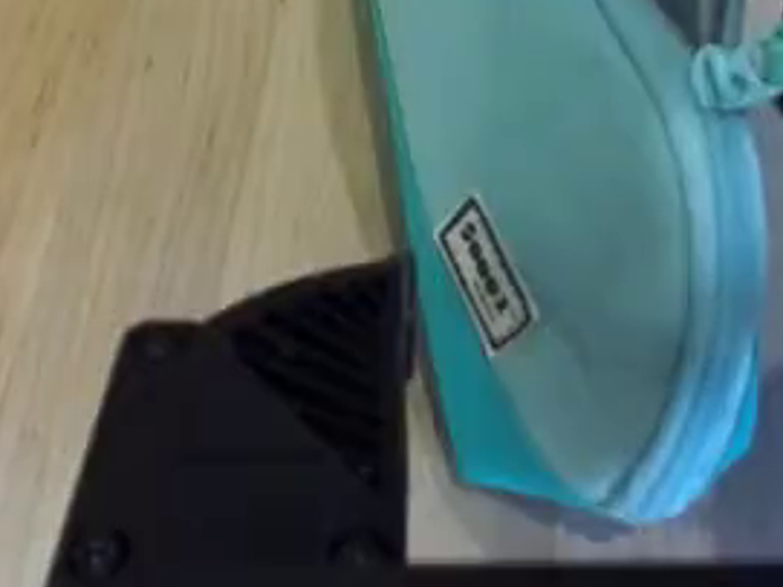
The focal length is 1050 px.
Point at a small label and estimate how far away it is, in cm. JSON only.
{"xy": [495, 293], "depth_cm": 23.8}
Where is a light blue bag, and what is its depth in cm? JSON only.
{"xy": [570, 82], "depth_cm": 21.8}
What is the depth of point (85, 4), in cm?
31.3
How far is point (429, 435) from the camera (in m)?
0.262
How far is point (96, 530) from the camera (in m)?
0.112
